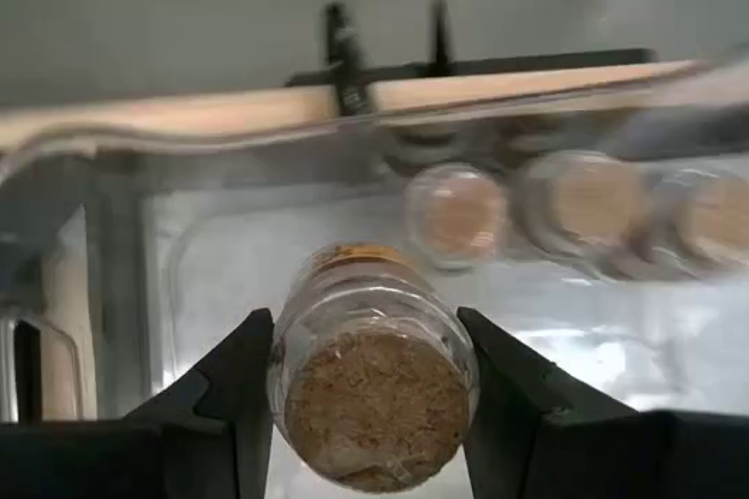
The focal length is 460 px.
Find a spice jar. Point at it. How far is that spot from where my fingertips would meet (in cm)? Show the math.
Where the fingertips would meet: pixel (358, 335), depth ≈ 11.0 cm
Spice jar: pixel (372, 379), depth ≈ 7.2 cm
Forward = object depth - fingertip depth = 7.2 - 11.0 = -3.8 cm
Right of the fingertips ≈ -0.1 cm
Down from the fingertips ≈ 0.0 cm
Distance = sqrt(forward^2 + right^2 + down^2) = sqrt((-3.8)^2 + (-0.1)^2 + 0.0^2) = 3.8 cm
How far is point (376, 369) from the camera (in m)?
0.07
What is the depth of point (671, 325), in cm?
20.8
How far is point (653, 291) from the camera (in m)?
0.21
